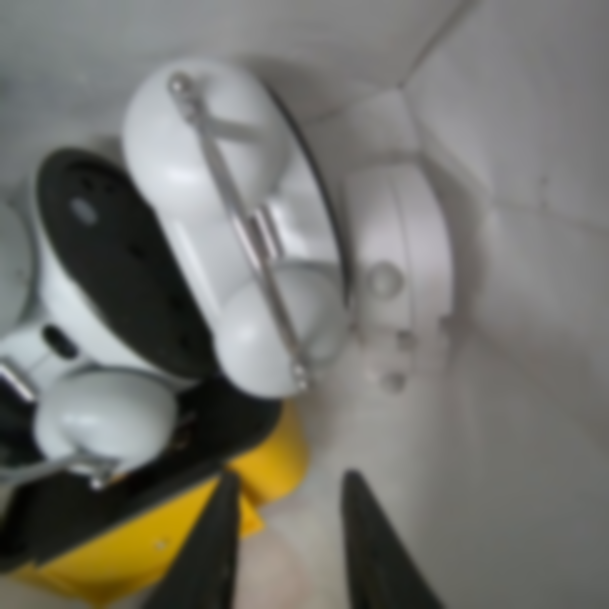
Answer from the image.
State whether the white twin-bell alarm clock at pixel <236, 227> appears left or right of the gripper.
That's left.
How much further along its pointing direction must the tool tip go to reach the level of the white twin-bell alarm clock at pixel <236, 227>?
About 3.6 centimetres, forward only.
